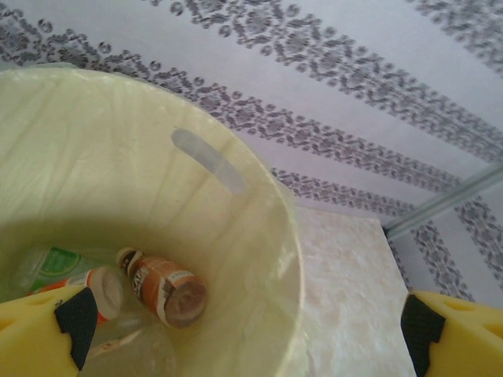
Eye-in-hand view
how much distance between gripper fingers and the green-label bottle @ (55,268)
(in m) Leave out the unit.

0.357

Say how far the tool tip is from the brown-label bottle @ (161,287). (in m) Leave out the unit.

0.265

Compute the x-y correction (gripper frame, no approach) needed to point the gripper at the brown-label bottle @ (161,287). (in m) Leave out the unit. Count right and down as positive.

[-0.093, 0.167]

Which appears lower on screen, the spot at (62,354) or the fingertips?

the spot at (62,354)

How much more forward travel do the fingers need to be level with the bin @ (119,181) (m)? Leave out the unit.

0.243

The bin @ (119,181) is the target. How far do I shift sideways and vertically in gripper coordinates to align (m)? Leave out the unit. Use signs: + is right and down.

[-0.144, 0.069]

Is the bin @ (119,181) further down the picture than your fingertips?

no

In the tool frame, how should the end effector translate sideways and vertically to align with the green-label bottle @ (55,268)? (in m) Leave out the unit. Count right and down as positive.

[-0.229, 0.169]

